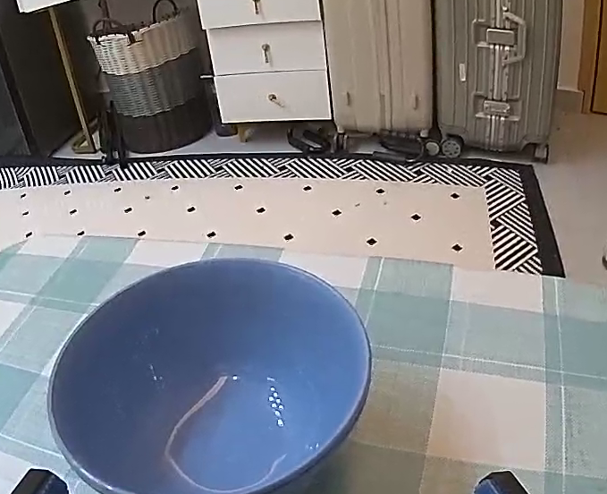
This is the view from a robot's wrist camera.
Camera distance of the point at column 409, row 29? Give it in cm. Maybe 148.6 cm.
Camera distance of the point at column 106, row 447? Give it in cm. Maybe 29.0 cm.
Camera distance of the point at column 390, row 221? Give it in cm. Maybe 141.2 cm.
